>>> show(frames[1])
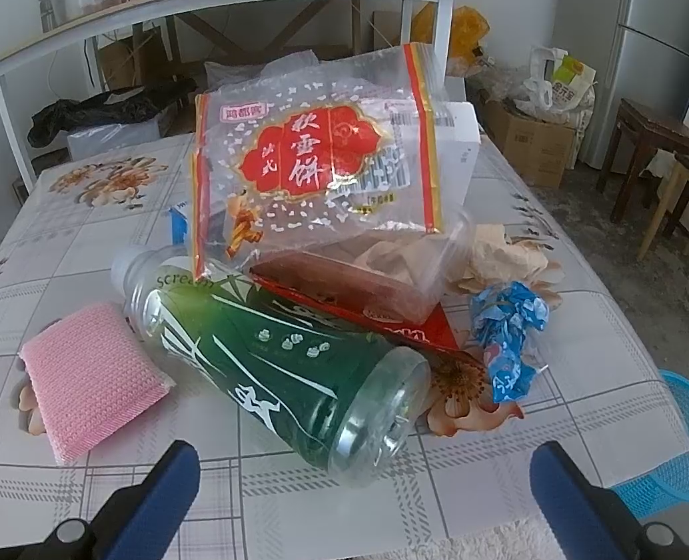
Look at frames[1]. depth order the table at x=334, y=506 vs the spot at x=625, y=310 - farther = spot at x=625, y=310
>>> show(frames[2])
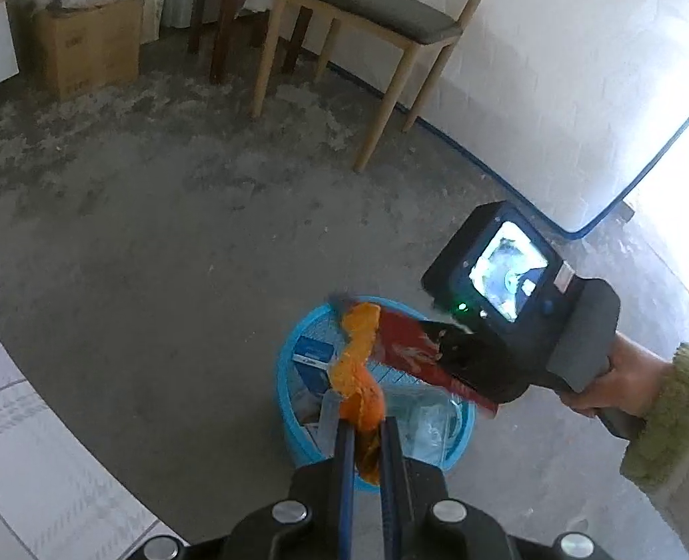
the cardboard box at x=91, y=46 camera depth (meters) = 0.871
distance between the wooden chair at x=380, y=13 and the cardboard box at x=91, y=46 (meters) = 0.804
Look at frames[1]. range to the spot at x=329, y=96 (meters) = 0.230
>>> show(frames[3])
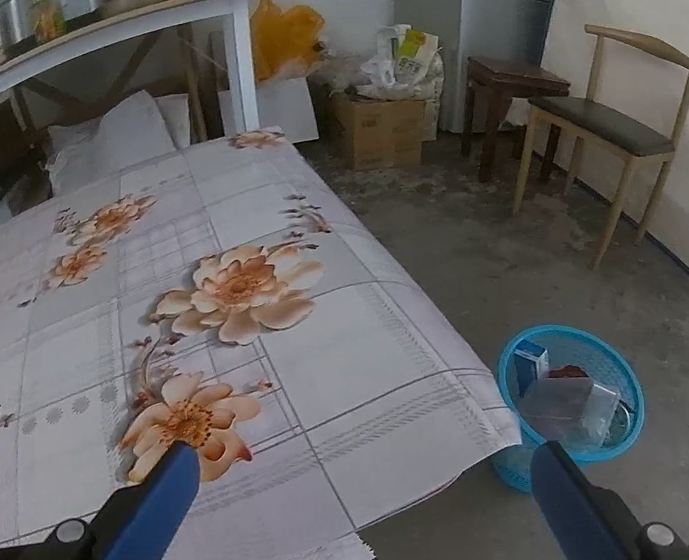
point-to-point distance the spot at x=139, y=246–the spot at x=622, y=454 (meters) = 0.889
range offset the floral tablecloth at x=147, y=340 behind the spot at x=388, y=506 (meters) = 0.097
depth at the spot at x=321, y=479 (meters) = 0.196
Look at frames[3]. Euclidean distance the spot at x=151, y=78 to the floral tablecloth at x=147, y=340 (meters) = 1.790
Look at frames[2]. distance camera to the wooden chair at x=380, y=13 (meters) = 0.755
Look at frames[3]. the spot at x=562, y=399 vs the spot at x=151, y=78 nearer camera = spot at x=562, y=399
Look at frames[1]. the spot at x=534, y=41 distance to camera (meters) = 1.784
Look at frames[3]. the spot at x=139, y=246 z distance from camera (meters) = 0.379
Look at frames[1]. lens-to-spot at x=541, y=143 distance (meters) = 1.370
